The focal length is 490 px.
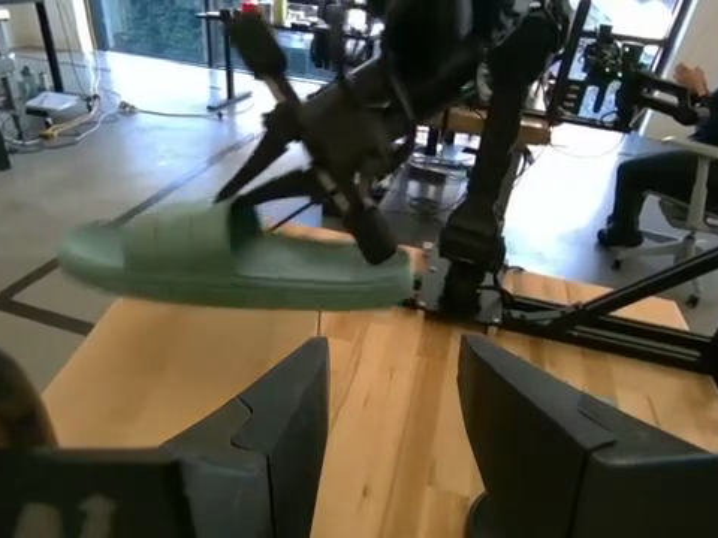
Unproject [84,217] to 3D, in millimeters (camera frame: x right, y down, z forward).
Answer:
(-1553, -292, 2707)

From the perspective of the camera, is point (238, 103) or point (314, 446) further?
point (238, 103)

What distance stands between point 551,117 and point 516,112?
5.387ft

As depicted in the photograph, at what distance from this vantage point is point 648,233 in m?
2.64

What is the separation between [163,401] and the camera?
56.2 centimetres

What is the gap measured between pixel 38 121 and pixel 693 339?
4484 mm

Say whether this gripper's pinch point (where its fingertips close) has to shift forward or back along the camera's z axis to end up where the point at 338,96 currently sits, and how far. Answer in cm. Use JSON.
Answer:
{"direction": "forward", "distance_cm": 20.3}

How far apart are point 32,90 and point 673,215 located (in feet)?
15.43

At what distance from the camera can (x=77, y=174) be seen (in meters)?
3.17

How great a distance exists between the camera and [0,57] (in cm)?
331.5

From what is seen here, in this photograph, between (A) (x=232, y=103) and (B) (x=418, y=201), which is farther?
(A) (x=232, y=103)

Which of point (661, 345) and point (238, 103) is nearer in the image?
point (661, 345)

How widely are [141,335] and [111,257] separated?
0.35 meters

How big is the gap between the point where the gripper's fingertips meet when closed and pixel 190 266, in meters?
0.26

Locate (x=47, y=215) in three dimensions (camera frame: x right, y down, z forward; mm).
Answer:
(-1753, -298, 2681)

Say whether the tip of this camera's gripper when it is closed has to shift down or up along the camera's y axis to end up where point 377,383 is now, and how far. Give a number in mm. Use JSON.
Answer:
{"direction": "down", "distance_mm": 128}

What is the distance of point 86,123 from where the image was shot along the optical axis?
3981 mm

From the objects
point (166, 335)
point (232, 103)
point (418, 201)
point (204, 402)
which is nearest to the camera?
point (204, 402)

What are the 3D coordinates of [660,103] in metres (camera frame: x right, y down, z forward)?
(1.166, -0.639, 1.876)

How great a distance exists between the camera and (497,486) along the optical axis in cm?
8.4

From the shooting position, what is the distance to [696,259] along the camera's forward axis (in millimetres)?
639

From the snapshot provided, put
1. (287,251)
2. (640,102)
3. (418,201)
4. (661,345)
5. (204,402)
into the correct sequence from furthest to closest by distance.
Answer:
(418,201) → (640,102) → (661,345) → (204,402) → (287,251)

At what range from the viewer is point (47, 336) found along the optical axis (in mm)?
1878

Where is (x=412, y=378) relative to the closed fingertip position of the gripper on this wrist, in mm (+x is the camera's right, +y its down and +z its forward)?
(61, 125, 530)

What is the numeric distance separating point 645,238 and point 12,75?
423.8 centimetres

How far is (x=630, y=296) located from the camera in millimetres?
676

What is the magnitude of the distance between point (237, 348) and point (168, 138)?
3.74 metres
